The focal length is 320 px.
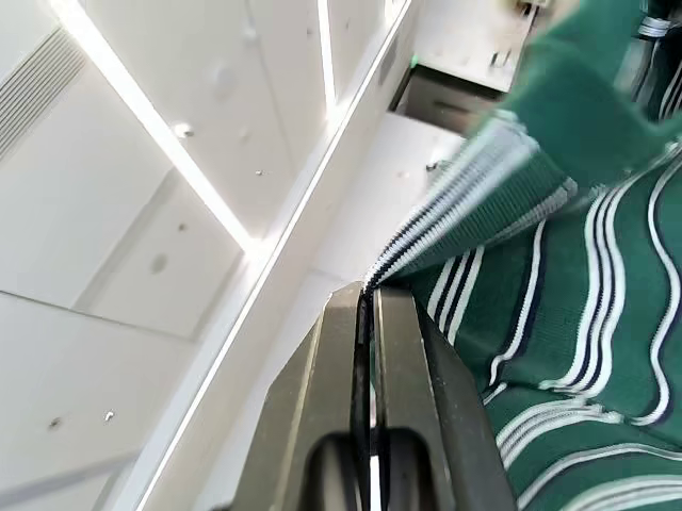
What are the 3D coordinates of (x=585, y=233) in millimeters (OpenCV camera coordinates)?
(70, -12, 99)

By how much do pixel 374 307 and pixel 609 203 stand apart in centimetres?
8.4

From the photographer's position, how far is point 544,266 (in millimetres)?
99

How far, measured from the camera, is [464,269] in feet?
0.308

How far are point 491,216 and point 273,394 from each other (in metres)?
0.062

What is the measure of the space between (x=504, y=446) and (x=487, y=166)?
7.9cm

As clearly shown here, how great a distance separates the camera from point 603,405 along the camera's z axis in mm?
100

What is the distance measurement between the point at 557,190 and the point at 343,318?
5.6cm

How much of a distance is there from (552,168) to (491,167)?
0.041 feet

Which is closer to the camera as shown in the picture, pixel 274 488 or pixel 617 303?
pixel 274 488

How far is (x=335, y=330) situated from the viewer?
7.1cm

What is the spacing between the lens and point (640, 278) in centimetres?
10.0

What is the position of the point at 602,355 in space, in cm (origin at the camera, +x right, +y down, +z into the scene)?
(7.6, 2.5, 10.0)

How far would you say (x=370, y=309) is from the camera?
80mm

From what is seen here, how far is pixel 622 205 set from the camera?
0.326 feet

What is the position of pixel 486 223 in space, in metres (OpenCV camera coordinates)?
(0.031, -0.012, 0.078)

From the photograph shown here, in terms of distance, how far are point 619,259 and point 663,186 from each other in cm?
3.0

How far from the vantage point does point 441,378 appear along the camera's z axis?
0.061 meters

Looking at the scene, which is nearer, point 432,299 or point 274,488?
point 274,488

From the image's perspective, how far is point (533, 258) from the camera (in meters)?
0.097
